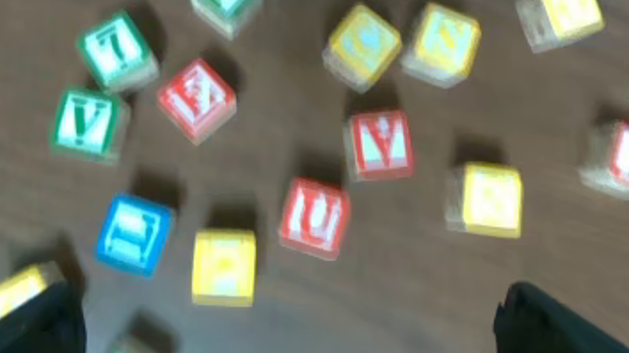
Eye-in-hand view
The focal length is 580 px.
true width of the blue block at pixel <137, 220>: 3.2 cm.
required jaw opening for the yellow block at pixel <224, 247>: 3.0 cm.
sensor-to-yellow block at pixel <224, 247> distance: 28.7 cm.
